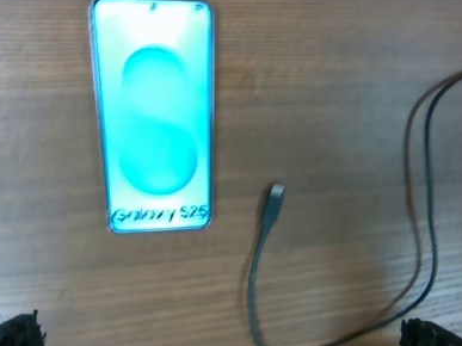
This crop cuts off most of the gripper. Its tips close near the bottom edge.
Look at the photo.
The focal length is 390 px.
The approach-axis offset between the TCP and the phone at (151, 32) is 17.8 cm.
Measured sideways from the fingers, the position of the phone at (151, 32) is 4.6 cm to the left.
